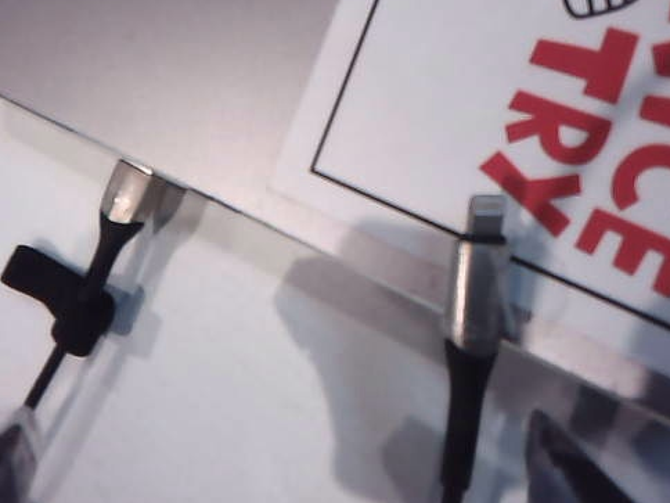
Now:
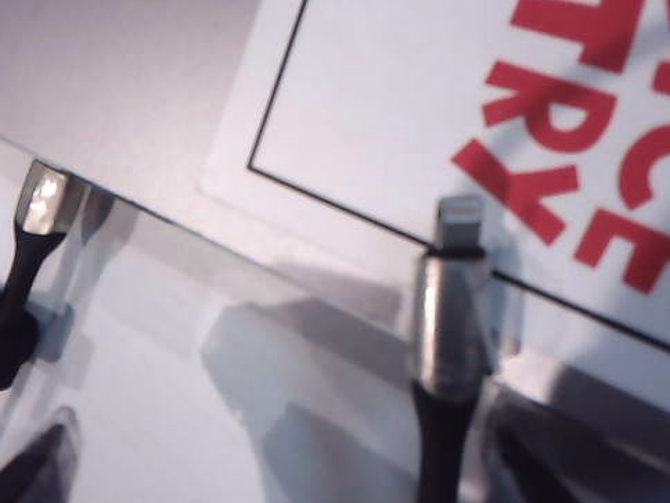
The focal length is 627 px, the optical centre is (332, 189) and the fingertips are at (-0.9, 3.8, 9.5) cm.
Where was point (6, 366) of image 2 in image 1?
[85, 336]
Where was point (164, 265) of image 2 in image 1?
[226, 252]
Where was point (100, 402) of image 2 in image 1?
[166, 368]
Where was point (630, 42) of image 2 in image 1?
[623, 80]
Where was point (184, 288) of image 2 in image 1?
[245, 272]
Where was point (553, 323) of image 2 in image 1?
[557, 297]
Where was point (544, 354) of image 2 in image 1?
[550, 321]
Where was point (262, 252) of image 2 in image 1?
[321, 239]
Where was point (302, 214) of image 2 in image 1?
[356, 208]
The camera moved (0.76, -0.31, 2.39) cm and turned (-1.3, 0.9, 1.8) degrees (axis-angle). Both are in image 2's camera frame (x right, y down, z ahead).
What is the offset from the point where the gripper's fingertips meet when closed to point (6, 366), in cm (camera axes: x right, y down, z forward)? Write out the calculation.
Match in image 1: (85, 336)
Lens distortion: small
Corrected for the turn = (85, 336) rotated by (1.3, -0.9, -1.8) degrees = (79, 330)
Disparity in x = 79 - 6 = 73 px
Pixels from centre = 79 - 332 = -253 px
Depth = (focal length · move right - pixels from centre · move ahead) / disparity = (627 · 0.76 - (-253) · 2.39) / 73 = (476.52 - (-604.67)) / 73 = 1081.19 / 73 = 14.8 cm
Right of the camera = (x - centre x) · depth / focal length = (6 - 332) · 14.8 / 627 = -7.7 cm
Down from the camera = (y - centre y) · depth / focal length = (366 - 189) · 14.8 / 627 = 4.2 cm
From the fingertips = (right, down, depth) - fingertips = (-7.7, 4.2, 14.8) - (-0.9, 3.8, 9.5) = (-6.8, 0.4, 5.3) cm
Between the fingers? no
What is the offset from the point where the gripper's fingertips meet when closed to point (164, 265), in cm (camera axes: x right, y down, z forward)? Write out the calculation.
Match in image 1: (226, 252)
Lens distortion: small
Corrected for the turn = (226, 252) rotated by (1.3, -0.9, -1.8) degrees = (218, 241)
Disparity in x = 218 - 164 = 54 px
Pixels from centre = 218 - 332 = -114 px
Depth = (focal length · move right - pixels from centre · move ahead) / disparity = (627 · 0.76 - (-114) · 2.39) / 54 = (476.52 - (-272.46)) / 54 = 748.98 / 54 = 13.9 cm
Right of the camera = (x - centre x) · depth / focal length = (164 - 332) · 13.9 / 627 = -3.7 cm
Down from the camera = (y - centre y) · depth / focal length = (265 - 189) · 13.9 / 627 = 1.7 cm
From the fingertips = (right, down, depth) - fingertips = (-3.7, 1.7, 13.9) - (-0.9, 3.8, 9.5) = (-2.8, -2.1, 4.4) cm
Between the fingers? no
